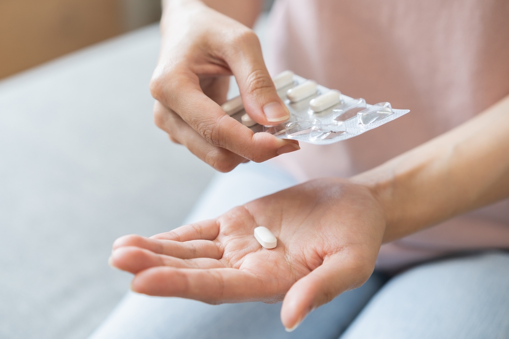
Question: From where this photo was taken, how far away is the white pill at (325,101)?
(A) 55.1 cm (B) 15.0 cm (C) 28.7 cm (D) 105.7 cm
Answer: C

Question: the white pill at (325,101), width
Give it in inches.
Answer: 0.3 in.

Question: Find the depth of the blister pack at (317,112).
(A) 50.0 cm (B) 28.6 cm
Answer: B

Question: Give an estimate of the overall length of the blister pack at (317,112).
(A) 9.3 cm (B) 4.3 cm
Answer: A

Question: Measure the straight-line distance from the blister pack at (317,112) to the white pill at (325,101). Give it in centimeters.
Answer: 0.7 cm.

